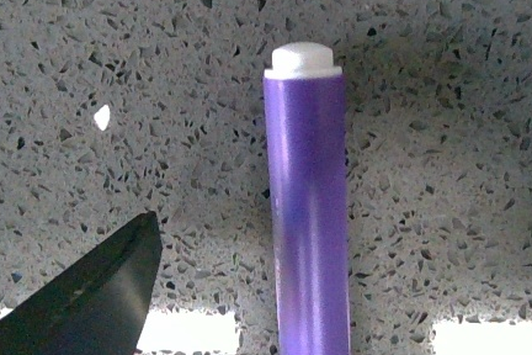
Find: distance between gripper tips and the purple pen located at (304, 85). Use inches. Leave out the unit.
1.3
